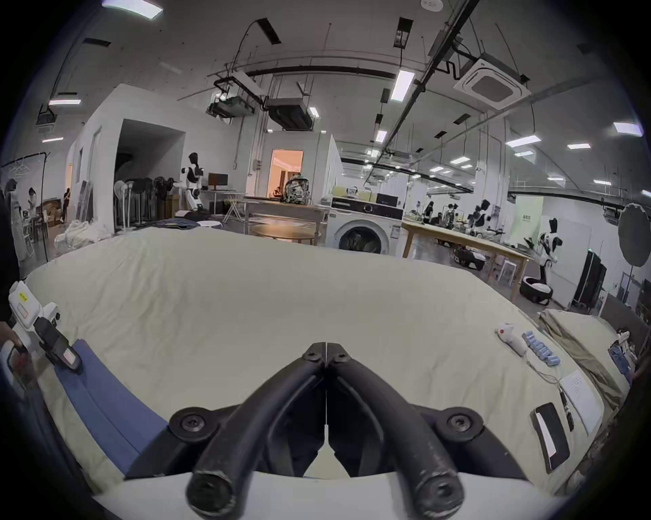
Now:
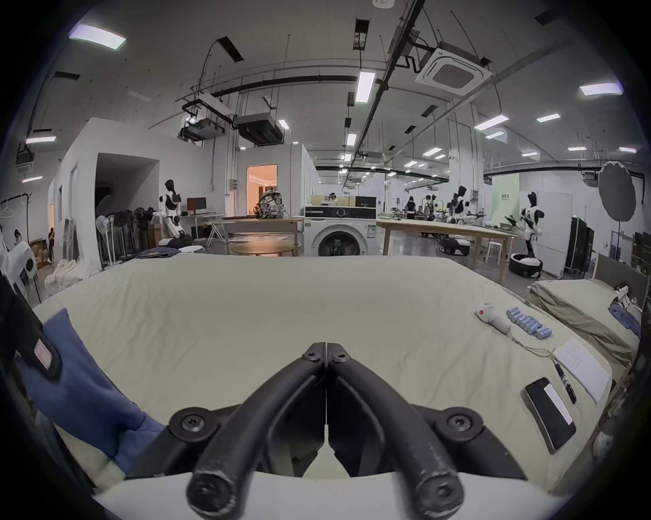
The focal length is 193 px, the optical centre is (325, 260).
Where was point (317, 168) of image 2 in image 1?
[342, 159]
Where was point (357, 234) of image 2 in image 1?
[381, 232]
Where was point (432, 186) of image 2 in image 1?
[455, 195]
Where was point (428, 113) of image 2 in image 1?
[461, 121]
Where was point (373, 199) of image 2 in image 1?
[395, 199]
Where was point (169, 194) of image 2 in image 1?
[192, 167]
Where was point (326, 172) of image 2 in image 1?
[350, 165]
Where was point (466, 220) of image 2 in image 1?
[484, 234]
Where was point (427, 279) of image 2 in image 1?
[451, 290]
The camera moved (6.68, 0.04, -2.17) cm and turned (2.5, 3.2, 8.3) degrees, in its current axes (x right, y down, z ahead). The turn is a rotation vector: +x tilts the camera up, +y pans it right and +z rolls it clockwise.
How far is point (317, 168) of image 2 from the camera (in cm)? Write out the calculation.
Same point in image 1: (342, 159)
Lens distortion: too large to triangulate
Depth ≈ 821.7 cm
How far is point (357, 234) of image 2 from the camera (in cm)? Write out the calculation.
Same point in image 1: (381, 232)
Lens distortion: small
Corrected for the turn = (381, 232) rotated by (-2.5, -3.2, -8.3) degrees = (365, 234)
Shift in x = 365 - 357 = 8 px, too small to triangulate
Depth ≈ 154.1 cm
